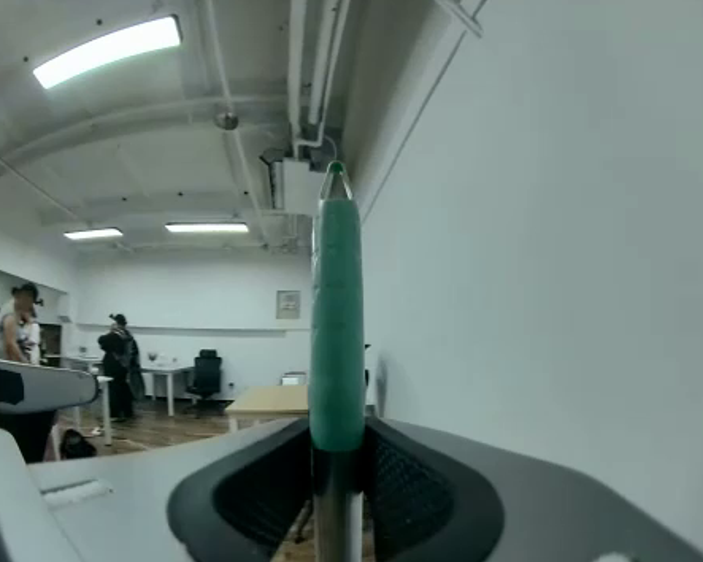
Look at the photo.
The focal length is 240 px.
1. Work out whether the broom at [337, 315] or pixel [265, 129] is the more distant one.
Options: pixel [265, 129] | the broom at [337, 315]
pixel [265, 129]
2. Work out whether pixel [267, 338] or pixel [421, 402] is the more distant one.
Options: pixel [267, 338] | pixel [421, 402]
pixel [267, 338]
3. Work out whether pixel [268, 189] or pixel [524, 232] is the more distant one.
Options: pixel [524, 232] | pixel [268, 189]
pixel [268, 189]
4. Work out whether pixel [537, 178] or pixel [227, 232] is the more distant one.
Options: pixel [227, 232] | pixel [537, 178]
pixel [227, 232]
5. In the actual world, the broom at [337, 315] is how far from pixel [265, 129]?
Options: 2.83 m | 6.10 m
2.83 m
